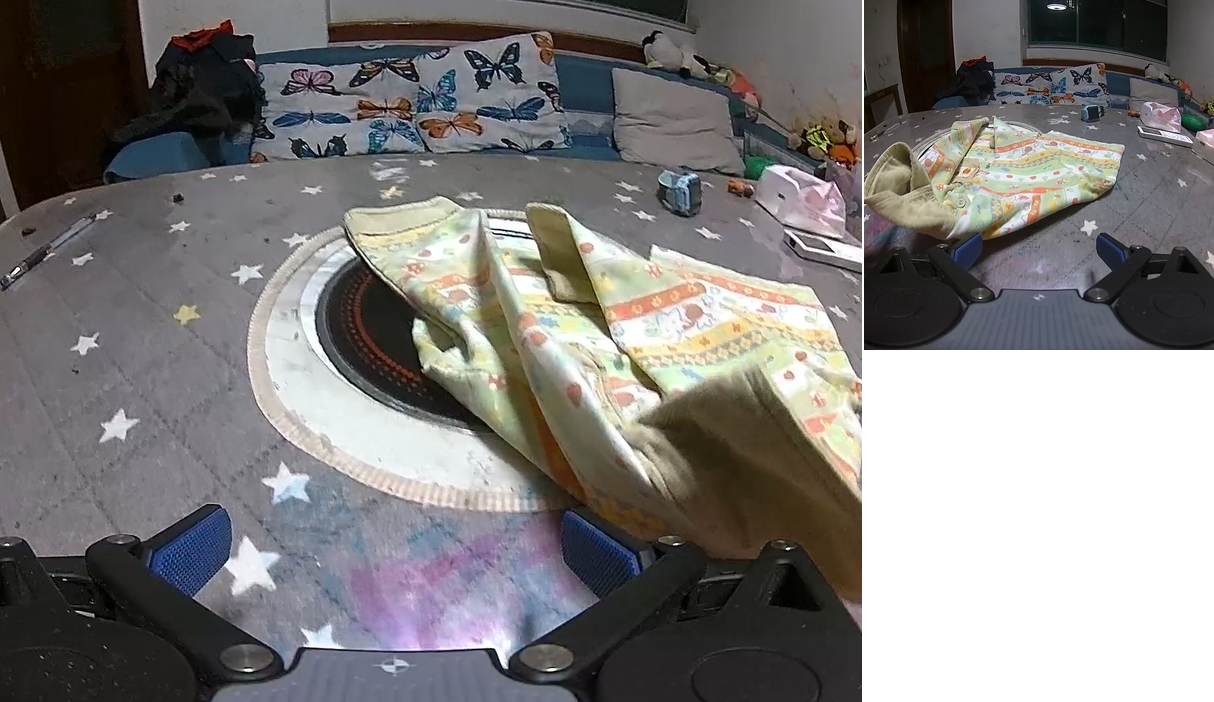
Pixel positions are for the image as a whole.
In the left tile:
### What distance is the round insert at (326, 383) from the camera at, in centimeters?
I'd say 26.9cm.

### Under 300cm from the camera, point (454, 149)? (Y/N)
Y.

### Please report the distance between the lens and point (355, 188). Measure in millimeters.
498mm from the camera.

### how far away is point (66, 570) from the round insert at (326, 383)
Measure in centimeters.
roughly 19.5cm

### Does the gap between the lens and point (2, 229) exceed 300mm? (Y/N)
Y.

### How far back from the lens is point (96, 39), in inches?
Its depth is about 61.6in.

